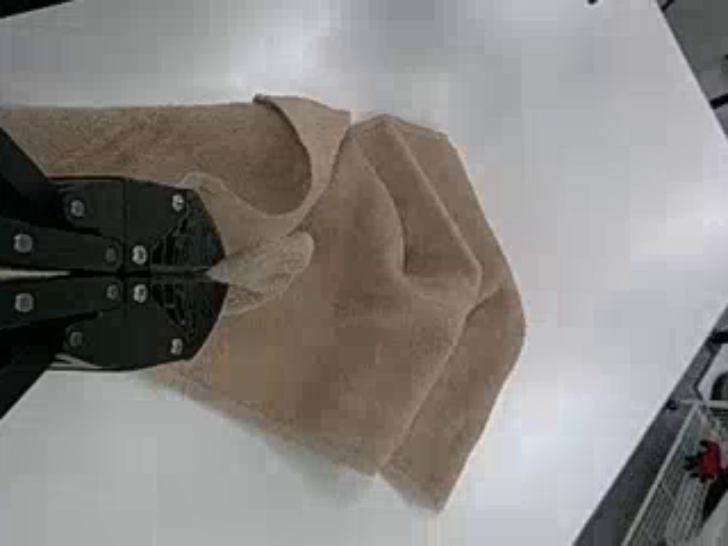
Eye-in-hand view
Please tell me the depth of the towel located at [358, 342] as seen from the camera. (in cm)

37.8 centimeters.

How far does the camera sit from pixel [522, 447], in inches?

17.7 inches.

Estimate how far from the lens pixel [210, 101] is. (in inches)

14.9 inches.

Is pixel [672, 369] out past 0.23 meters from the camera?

Yes.

